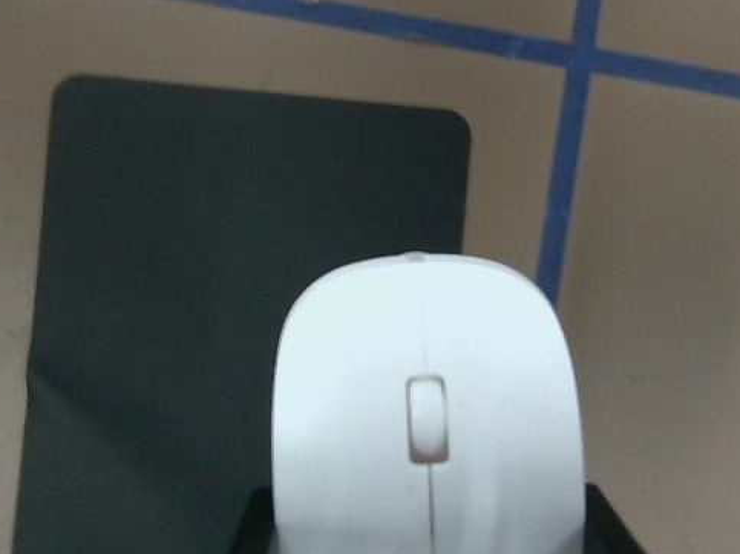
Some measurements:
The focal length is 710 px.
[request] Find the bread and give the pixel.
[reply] I can't see the bread here.
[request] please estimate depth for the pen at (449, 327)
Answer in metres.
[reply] I can't answer that: there isn't a pen in the photo.
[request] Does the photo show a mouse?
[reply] yes
